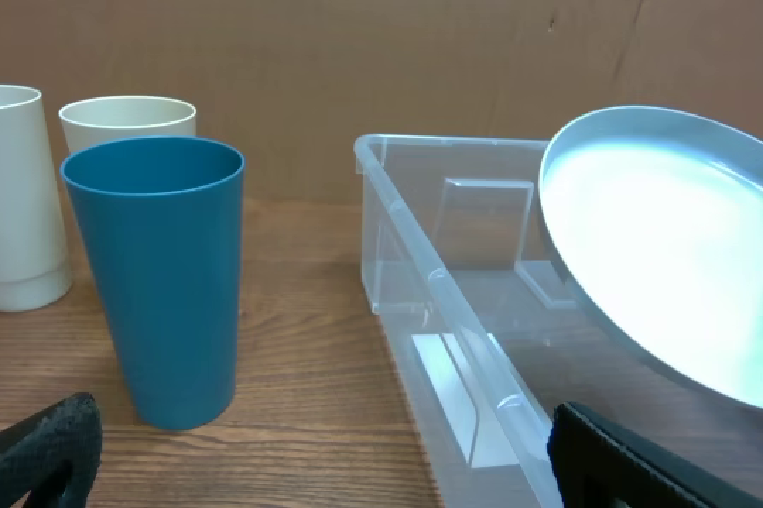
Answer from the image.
Along the direction of approach, how far does the container at (x=483, y=295) lie ahead of the tips?
30.4cm
Need the left-right offset of the container at (x=483, y=295) wrt the fingertips.
right 14.7cm
